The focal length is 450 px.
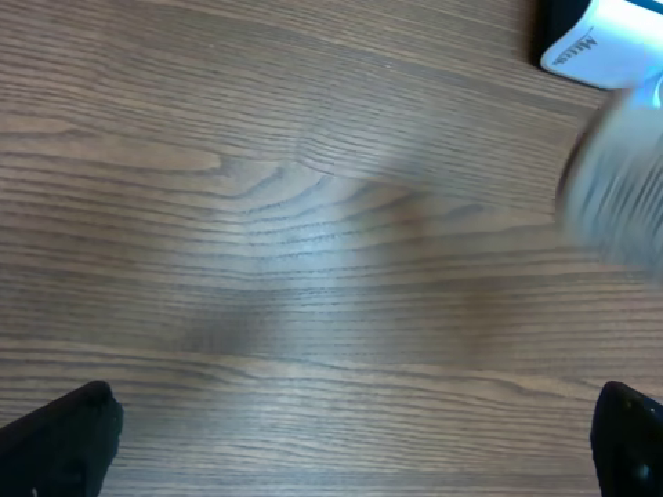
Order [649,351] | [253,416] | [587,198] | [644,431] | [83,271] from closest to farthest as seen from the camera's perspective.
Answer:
1. [644,431]
2. [587,198]
3. [83,271]
4. [253,416]
5. [649,351]

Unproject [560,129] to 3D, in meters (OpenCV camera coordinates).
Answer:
(0.177, -0.092, 0.343)

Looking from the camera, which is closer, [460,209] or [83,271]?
[83,271]

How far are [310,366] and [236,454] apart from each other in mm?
70

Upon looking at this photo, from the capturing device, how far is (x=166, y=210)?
0.892ft

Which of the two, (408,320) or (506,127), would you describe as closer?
(408,320)

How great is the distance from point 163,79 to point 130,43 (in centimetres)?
2.8

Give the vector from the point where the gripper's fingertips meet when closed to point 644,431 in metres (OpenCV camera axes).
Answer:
(0.048, -0.006, -0.028)

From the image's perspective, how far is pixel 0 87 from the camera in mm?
252

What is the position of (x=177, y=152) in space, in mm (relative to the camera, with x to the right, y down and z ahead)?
(-94, -59, 275)

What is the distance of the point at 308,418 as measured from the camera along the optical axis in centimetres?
28.9

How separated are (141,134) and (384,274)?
0.18 metres

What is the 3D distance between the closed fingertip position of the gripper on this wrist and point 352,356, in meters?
0.21

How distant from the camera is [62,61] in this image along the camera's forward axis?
10.26 inches

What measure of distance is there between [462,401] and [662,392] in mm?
184

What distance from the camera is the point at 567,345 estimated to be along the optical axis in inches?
13.33

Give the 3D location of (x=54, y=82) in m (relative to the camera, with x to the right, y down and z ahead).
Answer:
(-0.160, -0.096, 0.259)

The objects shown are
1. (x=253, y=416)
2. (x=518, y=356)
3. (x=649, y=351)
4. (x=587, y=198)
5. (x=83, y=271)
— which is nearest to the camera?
(x=587, y=198)

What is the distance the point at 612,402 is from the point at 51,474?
0.10 metres

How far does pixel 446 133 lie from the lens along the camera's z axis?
0.32 metres

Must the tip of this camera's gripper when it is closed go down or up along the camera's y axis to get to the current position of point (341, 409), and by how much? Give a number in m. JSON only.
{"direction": "down", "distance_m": 0.072}

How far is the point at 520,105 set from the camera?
1.097 feet

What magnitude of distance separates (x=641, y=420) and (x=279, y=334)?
0.761 ft

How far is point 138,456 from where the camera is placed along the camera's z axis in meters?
0.26

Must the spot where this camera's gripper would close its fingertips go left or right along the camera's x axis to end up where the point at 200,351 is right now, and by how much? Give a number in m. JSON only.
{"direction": "left", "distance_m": 0.080}

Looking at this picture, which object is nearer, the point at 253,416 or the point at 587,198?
the point at 587,198

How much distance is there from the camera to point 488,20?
1.083ft
